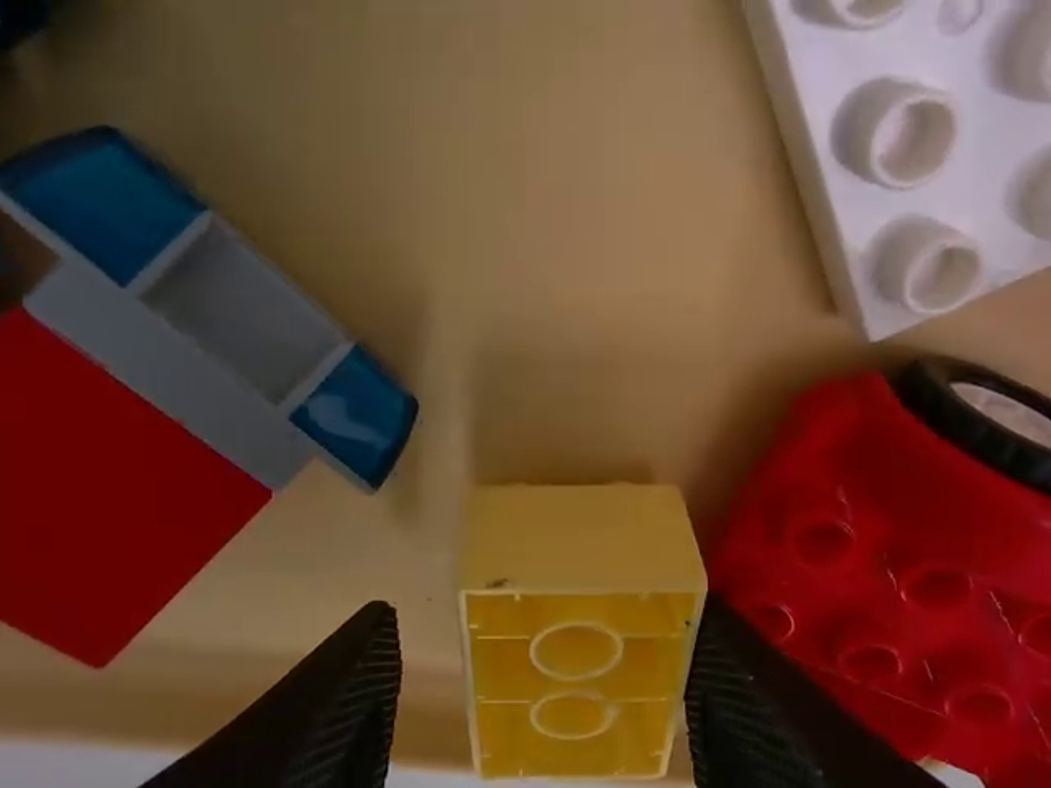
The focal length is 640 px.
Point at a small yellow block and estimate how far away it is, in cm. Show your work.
Pixel: (575, 634)
Edges: (463, 629), (695, 631)
Apparent size = sqrt((695 - 463)^2 + (631 - 629)^2) = 232 px
Real size ≈ 3.1 cm
Depth = focal length * real size / apparent size = 640 * 3.1 / 232 = 8.6 cm
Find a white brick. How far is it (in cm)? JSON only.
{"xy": [920, 156], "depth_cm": 6.6}
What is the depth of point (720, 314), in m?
0.09
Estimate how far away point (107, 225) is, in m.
0.07
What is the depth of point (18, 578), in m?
0.07
